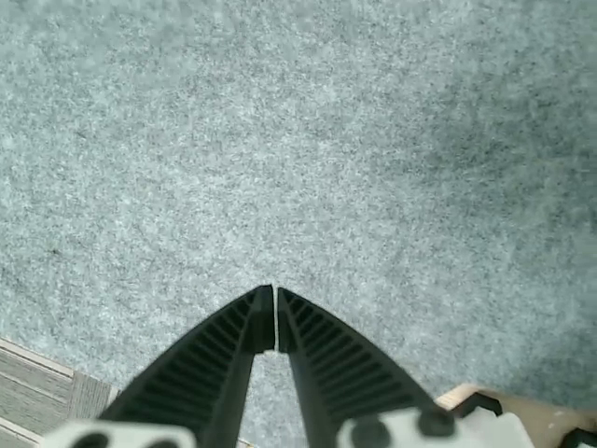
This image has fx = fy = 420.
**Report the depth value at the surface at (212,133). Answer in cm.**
It's roughly 21.4 centimetres from the lens.

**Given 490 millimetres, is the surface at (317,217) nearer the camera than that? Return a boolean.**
true

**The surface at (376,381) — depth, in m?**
Approximately 0.090 metres.

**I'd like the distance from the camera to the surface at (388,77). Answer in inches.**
7.7 inches, roughly.

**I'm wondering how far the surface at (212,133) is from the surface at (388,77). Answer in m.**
Roughly 0.089 metres in a straight line.

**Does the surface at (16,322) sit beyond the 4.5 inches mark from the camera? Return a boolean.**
true

